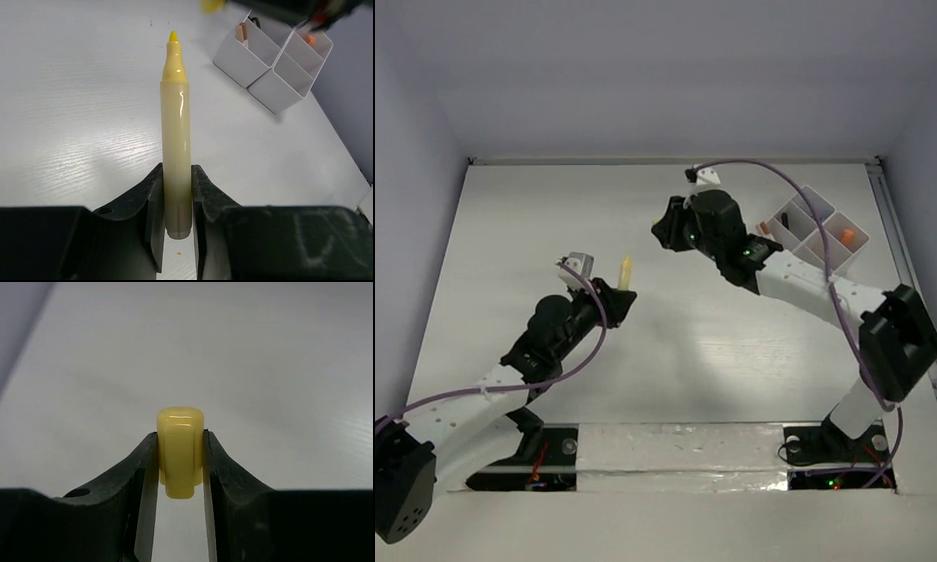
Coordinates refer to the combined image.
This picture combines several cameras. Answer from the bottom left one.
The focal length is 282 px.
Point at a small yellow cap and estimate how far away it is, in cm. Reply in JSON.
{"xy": [179, 444], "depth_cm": 13.6}
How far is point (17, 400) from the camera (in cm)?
53.4
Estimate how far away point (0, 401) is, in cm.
55.8
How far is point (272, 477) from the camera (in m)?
0.308
